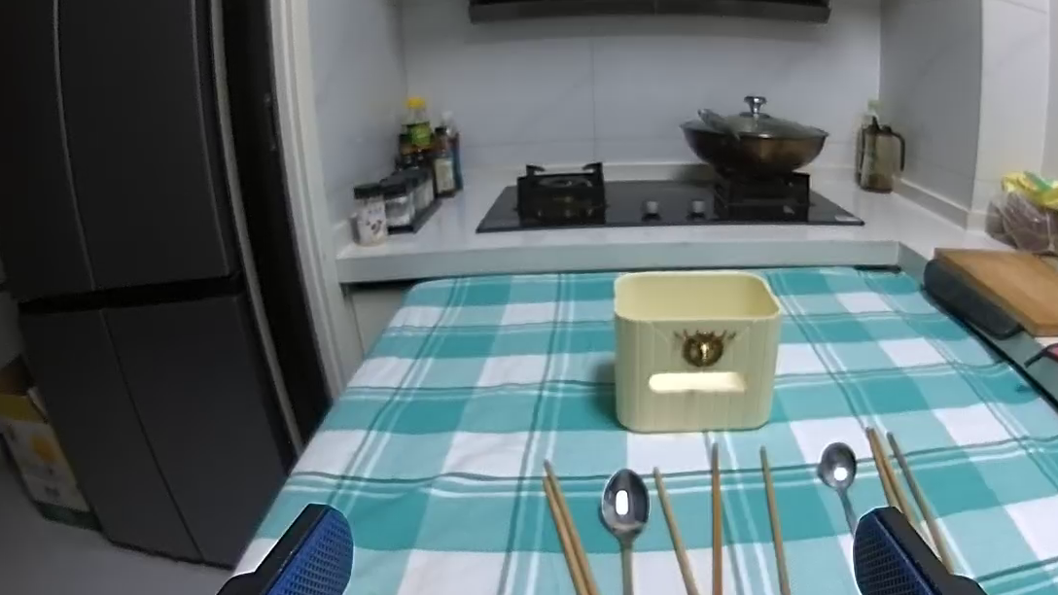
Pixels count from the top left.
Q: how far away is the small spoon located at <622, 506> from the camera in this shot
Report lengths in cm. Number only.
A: 47.5
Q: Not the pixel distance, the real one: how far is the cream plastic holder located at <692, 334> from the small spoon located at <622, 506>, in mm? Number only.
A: 170
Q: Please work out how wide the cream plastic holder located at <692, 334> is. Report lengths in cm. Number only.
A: 15.3
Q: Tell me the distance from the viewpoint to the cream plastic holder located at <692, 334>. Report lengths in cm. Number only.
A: 54.6
